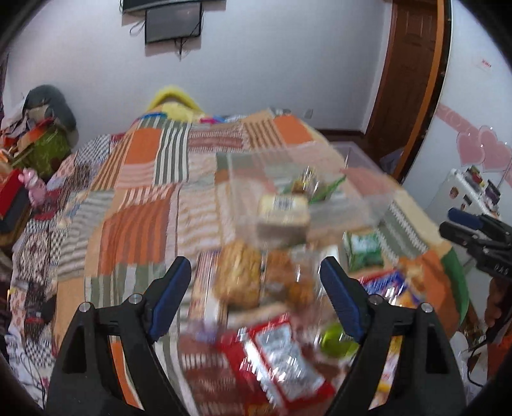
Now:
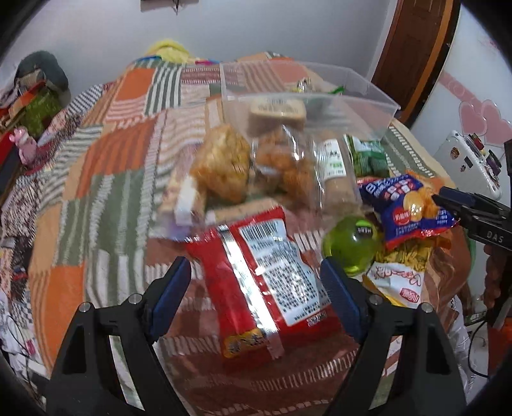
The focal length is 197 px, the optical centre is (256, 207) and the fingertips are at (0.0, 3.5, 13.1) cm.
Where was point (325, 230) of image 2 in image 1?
[321, 332]
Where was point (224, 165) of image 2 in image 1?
[242, 289]
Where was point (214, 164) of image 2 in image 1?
[234, 290]
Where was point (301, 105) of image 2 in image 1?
[305, 210]
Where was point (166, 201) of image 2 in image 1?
[194, 310]
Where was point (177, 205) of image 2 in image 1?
[204, 315]
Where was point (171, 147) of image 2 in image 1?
[187, 243]
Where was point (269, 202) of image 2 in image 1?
[278, 307]
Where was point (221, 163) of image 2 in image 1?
[239, 288]
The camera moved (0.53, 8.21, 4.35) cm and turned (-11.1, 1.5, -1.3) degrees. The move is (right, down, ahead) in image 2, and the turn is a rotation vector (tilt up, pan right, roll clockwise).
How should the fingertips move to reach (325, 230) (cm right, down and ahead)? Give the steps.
In image 1: (321, 332)
Lens distortion: too large to triangulate
Depth by eye ≈ 17.7 cm
Right of the camera ≈ 6.5 cm
Down from the camera ≈ 2.2 cm
Offset = (right, down, depth) − fingertips = (6.5, 2.2, 17.7) − (0.0, 3.5, 13.1) = (6.5, -1.3, 4.6) cm
If I closed now, would that point be between the fingertips? no
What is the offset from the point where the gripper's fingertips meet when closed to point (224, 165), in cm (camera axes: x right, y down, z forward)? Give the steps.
In image 1: (242, 289)
Lens distortion: too large to triangulate
Depth by eye ≈ 16.7 cm
Right of the camera ≈ -2.8 cm
Down from the camera ≈ -3.7 cm
Offset = (right, down, depth) − fingertips = (-2.8, -3.7, 16.7) − (0.0, 3.5, 13.1) = (-2.8, -7.2, 3.6) cm
If I closed now, would that point be between the fingertips? no
